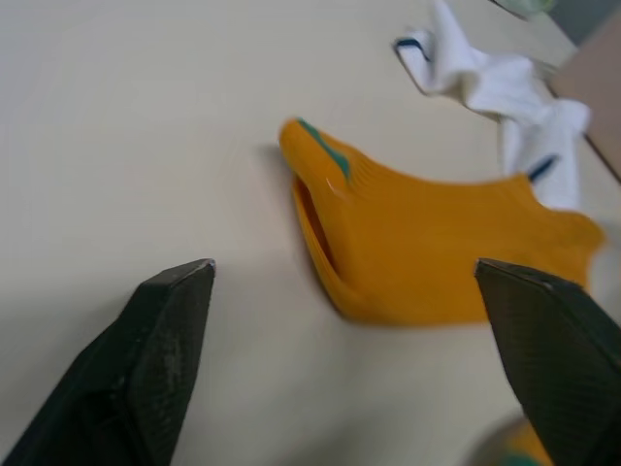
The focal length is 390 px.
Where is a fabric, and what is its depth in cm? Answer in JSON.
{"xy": [539, 130], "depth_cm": 30.7}
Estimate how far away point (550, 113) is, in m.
0.337
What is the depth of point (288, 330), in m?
0.123
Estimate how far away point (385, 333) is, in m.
0.138
